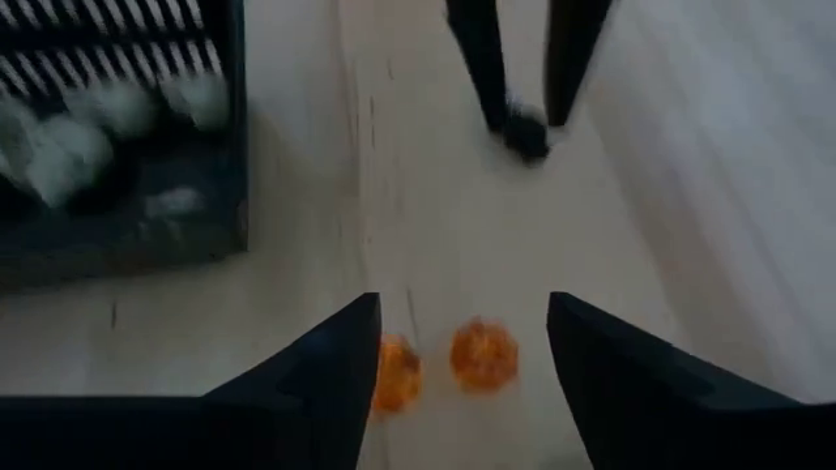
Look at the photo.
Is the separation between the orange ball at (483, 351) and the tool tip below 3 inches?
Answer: Yes.
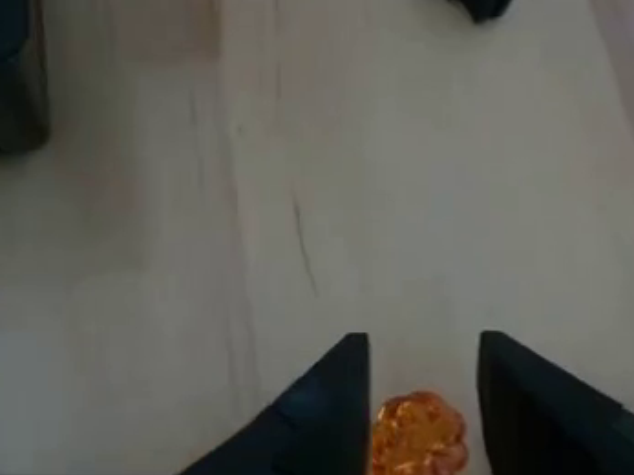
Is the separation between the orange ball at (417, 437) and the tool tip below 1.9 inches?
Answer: Yes.
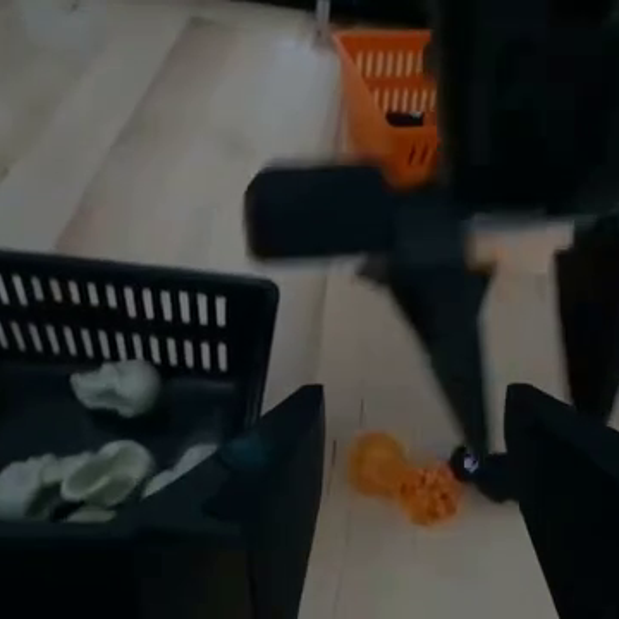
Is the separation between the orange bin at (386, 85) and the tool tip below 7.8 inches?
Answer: No.
